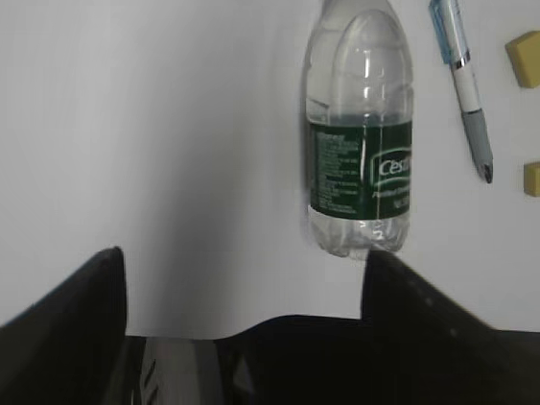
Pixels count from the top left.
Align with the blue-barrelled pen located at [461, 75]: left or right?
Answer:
right
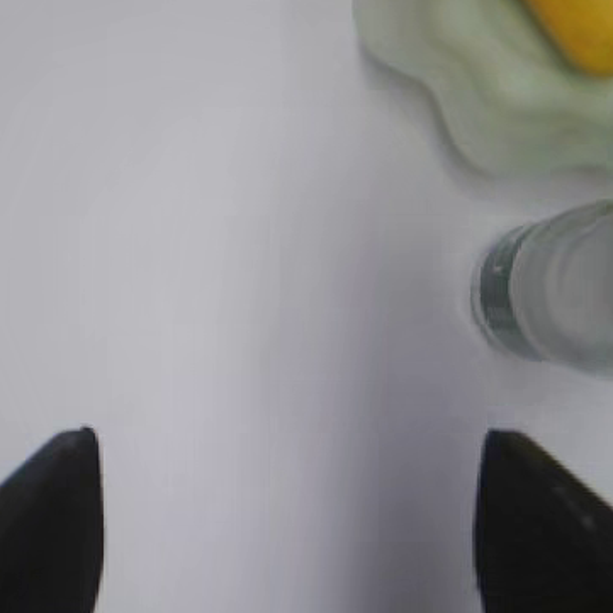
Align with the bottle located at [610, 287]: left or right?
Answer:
right
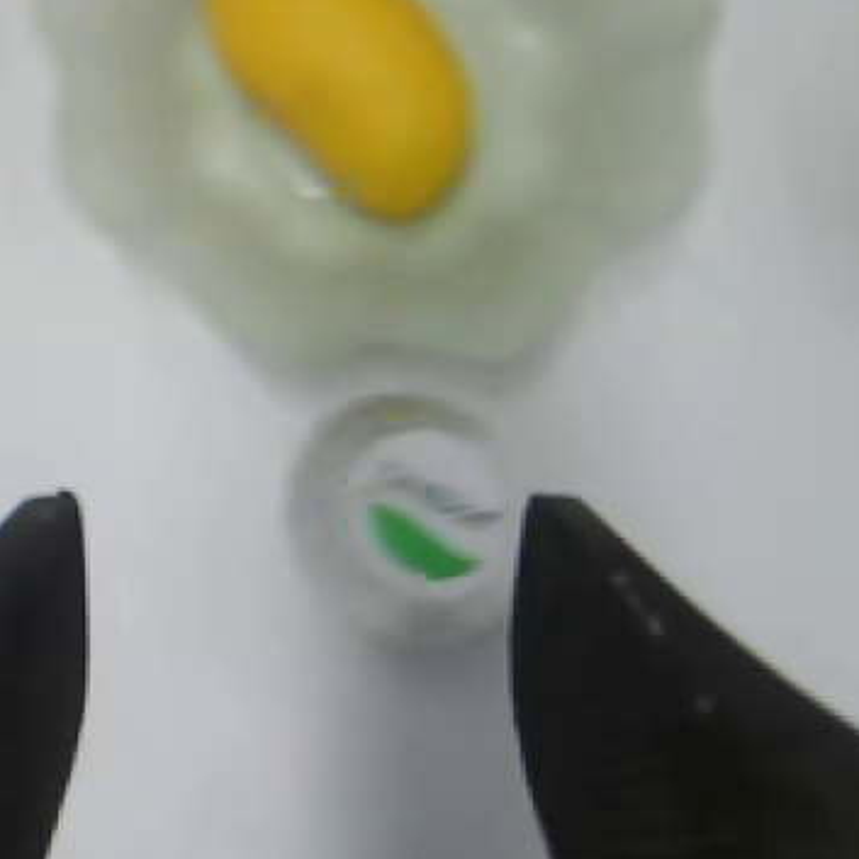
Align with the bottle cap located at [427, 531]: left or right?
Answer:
right
